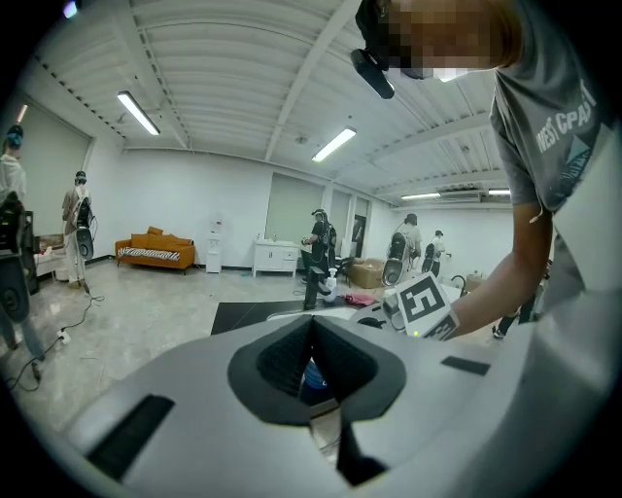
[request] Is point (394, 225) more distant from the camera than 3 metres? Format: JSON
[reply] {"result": true}
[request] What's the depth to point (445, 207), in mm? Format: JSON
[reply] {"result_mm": 3621}
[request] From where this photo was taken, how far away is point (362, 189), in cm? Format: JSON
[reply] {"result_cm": 448.6}
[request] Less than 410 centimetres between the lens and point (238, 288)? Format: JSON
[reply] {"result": true}
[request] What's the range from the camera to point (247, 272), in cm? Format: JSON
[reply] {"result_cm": 334.0}
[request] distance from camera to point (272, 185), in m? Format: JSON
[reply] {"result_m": 3.588}
